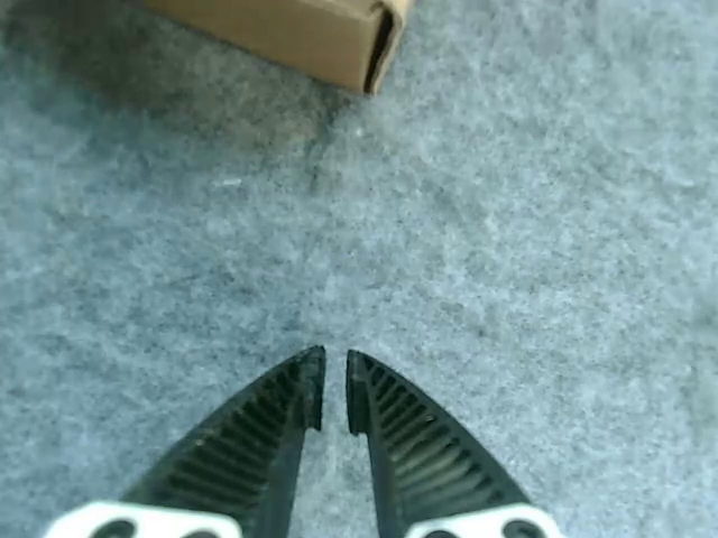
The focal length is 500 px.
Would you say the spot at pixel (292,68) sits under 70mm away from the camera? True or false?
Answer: false
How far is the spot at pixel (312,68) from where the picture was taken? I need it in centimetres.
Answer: 12.8cm
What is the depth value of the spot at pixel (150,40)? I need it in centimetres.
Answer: 13.1cm
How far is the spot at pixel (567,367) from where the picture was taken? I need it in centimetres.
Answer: 13.5cm
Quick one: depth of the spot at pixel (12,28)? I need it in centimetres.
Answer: 12.6cm
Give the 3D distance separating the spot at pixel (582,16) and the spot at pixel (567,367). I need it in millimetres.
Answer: 99mm
